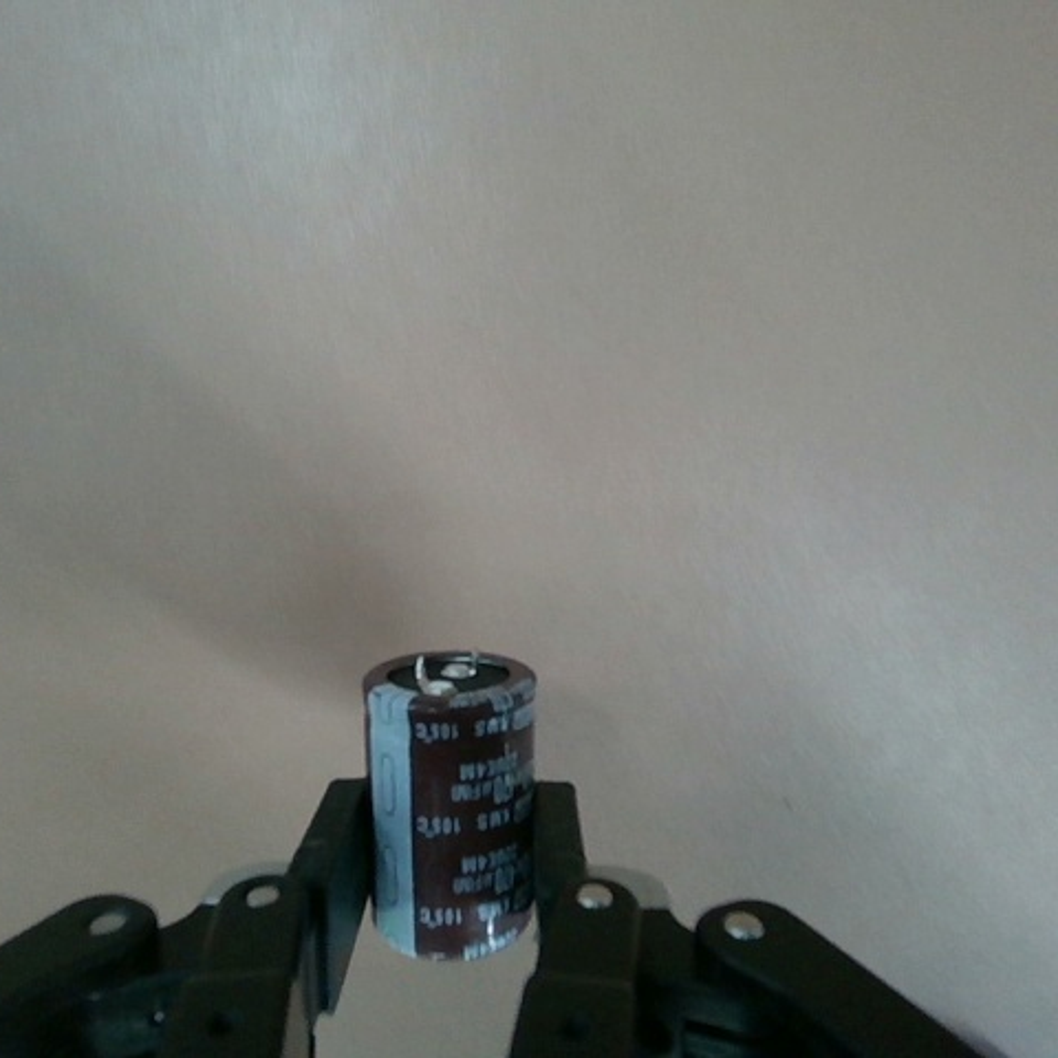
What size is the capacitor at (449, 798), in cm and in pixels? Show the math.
Actual size ≈ 5.1 cm
Edges: (449, 651), (449, 957)
Apparent size = 957 − 651 = 306 px
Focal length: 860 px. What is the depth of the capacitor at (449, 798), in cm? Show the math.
Distance = focal length × actual size ÷ apparent size = 860 × 5.1 ÷ 306 = 14.3 cm
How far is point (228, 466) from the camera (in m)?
0.21
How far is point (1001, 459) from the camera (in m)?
0.21
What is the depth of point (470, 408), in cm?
20.7
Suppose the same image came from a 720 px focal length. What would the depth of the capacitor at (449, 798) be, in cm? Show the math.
Distance = focal length × actual size ÷ apparent size = 720 × 5.1 ÷ 306 = 12.0 cm
